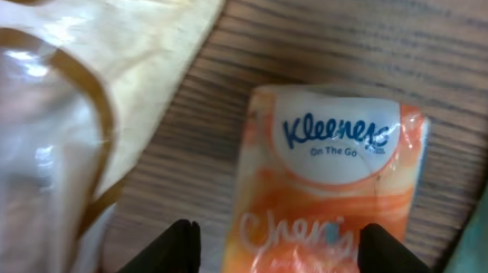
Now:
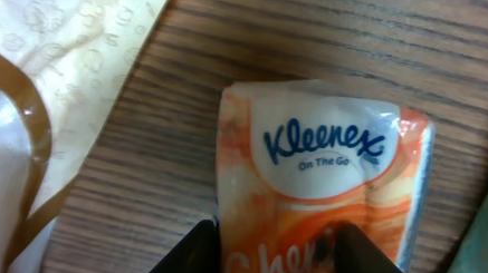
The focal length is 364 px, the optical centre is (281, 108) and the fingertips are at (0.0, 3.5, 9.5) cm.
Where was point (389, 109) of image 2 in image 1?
[391, 107]
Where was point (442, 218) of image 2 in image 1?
[445, 210]
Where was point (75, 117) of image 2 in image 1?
[135, 118]
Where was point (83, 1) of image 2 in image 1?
[149, 24]
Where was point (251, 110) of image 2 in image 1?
[274, 103]
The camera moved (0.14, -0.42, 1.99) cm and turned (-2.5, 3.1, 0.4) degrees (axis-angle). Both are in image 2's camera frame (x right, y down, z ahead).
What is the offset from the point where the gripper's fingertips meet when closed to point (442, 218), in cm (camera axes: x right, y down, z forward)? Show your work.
In image 1: (445, 210)
Lens distortion: small
Corrected for the turn = (445, 210) rotated by (2.5, -3.1, -0.4) degrees = (421, 190)
Disparity in y = 190 − 218 = -28 px
Pixels from centre = 190 − 108 = 82 px
Depth = (focal length × move down − pixels from centre × move ahead) ÷ disparity = (364 × (-0.42) − 82 × 1.99) ÷ (-28) = (-152.88 − 163.18) ÷ (-28) = -316.06 ÷ (-28) = 11.3 cm
Right of the camera = (x − centre x) × depth ÷ focal length = (442 − 281) × 11.3 ÷ 364 = 5.0 cm
Down from the camera = (y − centre y) × depth ÷ focal length = (218 − 108) × 11.3 ÷ 364 = 3.4 cm
From the fingertips = (right, down, depth) − fingertips = (5.0, 3.4, 11.3) − (0.0, 3.5, 9.5) = (5.0, -0.1, 1.8) cm
If I closed now, would that point be between the fingertips? no
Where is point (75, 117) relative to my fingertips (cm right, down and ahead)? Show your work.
In image 1: (135, 118)
Lens distortion: small
Corrected for the turn = (135, 118) rotated by (2.5, -3.1, -0.4) degrees = (112, 103)
Disparity in x = 112 − 75 = 37 px
Pixels from centre = 112 − 281 = -169 px
Depth = (focal length × move right − pixels from centre × move ahead) ÷ disparity = (364 × 0.14 − (-169) × 1.99) ÷ 37 = (50.96 − (-336.31)) ÷ 37 = 387.27 ÷ 37 = 10.5 cm
Right of the camera = (x − centre x) × depth ÷ focal length = (75 − 281) × 10.5 ÷ 364 = -5.9 cm
Down from the camera = (y − centre y) × depth ÷ focal length = (117 − 108) × 10.5 ÷ 364 = 0.3 cm
From the fingertips = (right, down, depth) − fingertips = (-5.9, 0.3, 10.5) − (0.0, 3.5, 9.5) = (-5.9, -3.2, 1.0) cm
If I closed now, would that point be between the fingertips? no
